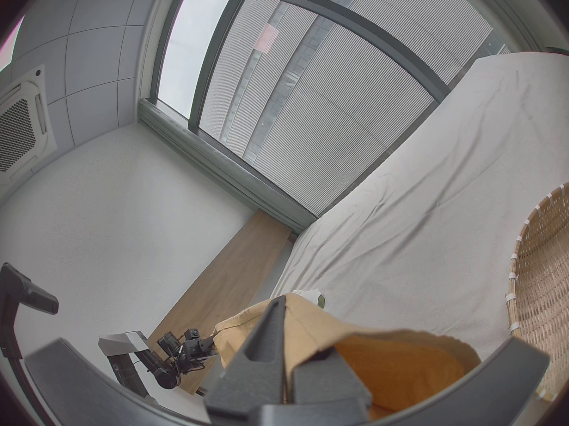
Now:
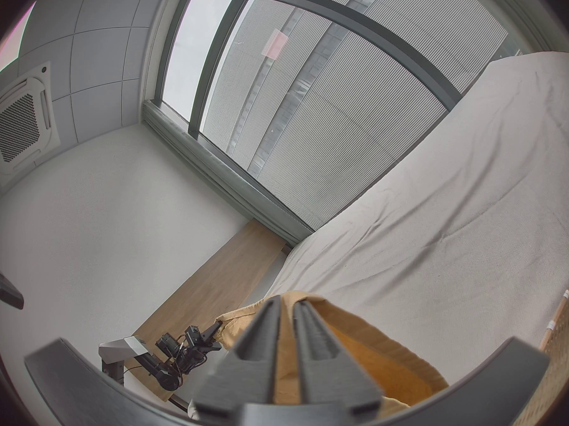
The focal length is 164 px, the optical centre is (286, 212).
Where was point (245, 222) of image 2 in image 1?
[251, 213]
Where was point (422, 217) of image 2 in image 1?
[419, 194]
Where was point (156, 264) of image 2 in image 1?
[170, 259]
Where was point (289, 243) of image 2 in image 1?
[295, 230]
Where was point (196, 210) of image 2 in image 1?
[203, 204]
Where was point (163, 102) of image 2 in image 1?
[159, 100]
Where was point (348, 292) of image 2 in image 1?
[366, 259]
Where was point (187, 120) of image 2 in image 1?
[186, 117]
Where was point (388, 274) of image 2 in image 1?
[397, 238]
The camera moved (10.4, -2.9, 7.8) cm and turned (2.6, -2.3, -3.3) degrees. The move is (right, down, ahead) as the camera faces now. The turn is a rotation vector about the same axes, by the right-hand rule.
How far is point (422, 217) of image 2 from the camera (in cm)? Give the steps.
Same point in image 1: (419, 194)
Lens distortion: too large to triangulate
Depth ≈ 35.9 cm
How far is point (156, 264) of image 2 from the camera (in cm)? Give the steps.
Same point in image 1: (170, 259)
Lens distortion: too large to triangulate
Depth ≈ 93.4 cm
